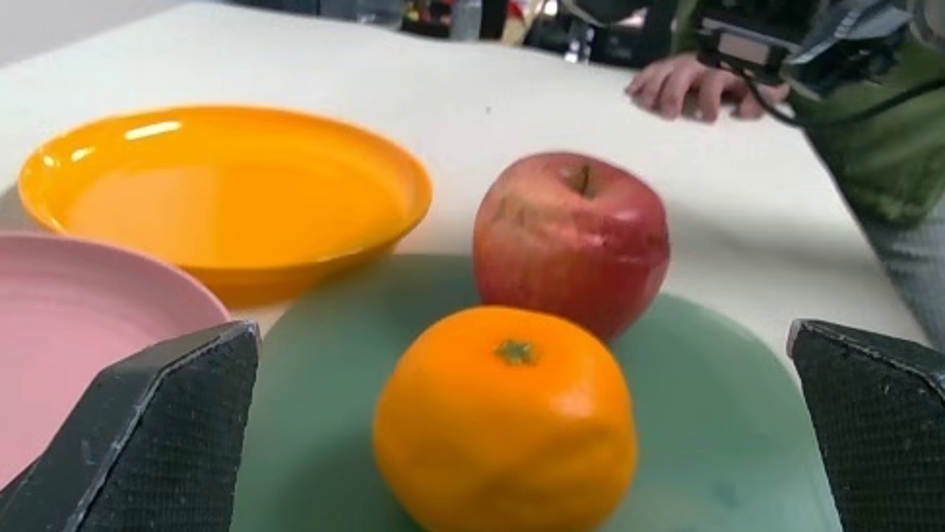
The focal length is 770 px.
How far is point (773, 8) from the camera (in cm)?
28.3
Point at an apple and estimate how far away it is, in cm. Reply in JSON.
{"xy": [569, 233], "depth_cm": 27.7}
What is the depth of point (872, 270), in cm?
40.6
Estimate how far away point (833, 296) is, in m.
0.375
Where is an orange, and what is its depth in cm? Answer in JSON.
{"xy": [505, 437], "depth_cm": 19.2}
